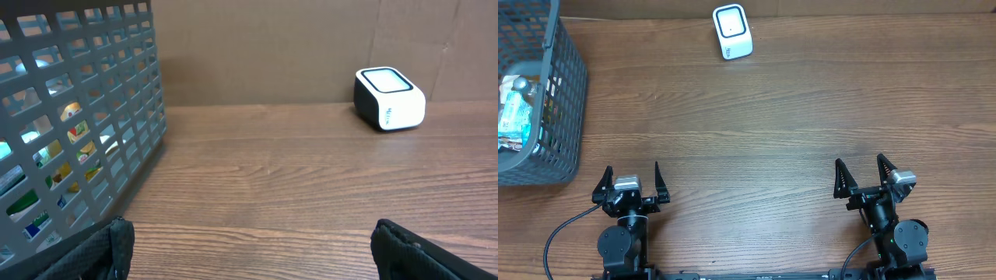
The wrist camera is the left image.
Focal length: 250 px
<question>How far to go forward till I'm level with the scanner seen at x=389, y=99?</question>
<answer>35.5 centimeters</answer>
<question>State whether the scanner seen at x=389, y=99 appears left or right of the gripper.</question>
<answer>right</answer>
